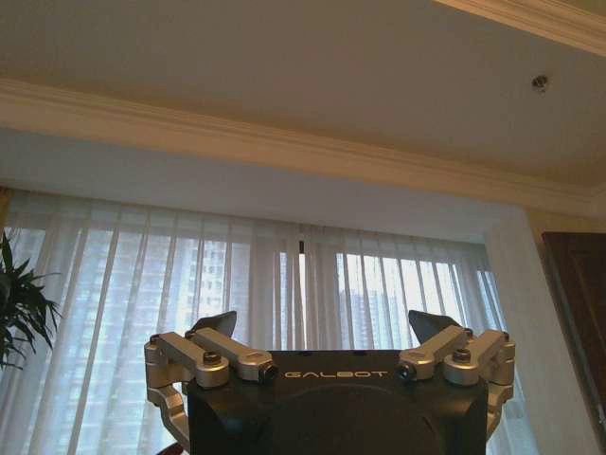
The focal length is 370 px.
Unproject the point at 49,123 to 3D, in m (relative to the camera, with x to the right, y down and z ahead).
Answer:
(-1.213, -0.509, 1.758)

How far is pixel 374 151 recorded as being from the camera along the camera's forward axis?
7.398ft

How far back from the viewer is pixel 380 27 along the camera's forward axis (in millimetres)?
1517

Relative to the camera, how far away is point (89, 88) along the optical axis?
1803 millimetres

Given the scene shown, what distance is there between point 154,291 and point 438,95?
6.763 feet

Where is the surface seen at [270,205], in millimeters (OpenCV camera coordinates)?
(-228, -171, 2474)

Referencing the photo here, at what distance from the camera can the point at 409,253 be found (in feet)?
10.63

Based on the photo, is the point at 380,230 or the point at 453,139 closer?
the point at 453,139

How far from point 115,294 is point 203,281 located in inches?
21.74

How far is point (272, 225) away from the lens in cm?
292.4

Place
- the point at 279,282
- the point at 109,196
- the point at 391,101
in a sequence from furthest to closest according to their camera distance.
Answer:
the point at 279,282 → the point at 109,196 → the point at 391,101

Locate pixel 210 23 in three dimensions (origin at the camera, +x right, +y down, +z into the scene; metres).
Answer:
(-0.380, -0.837, 1.496)

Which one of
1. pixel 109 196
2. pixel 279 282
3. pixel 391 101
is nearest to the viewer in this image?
pixel 391 101

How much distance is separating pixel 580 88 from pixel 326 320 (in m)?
2.05

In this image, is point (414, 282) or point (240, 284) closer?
point (240, 284)

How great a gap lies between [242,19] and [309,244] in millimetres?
1802

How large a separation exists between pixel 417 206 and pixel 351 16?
135.2cm

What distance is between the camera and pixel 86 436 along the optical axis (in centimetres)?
202.0

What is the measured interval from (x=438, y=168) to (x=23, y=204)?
268.5 centimetres

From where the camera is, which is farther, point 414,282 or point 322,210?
point 414,282

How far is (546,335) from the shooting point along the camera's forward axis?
226.6 cm

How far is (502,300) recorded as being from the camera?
2.62 m

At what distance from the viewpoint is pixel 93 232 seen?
247.9 cm
